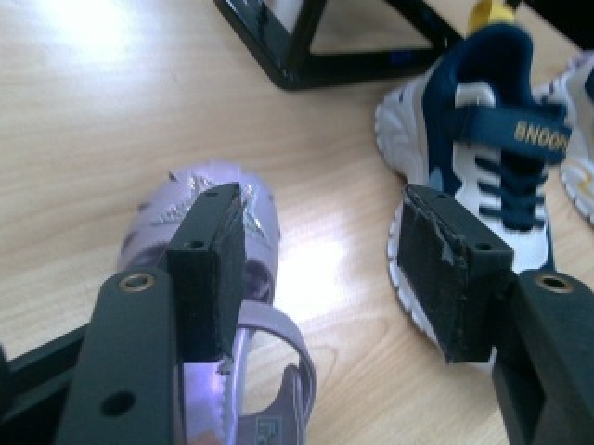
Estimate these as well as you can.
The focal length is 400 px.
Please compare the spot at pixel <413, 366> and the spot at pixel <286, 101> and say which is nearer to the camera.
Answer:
spot at pixel <413, 366>
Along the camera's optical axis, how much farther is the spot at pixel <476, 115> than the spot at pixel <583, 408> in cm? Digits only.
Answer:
15.8
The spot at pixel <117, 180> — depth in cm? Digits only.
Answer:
21.7
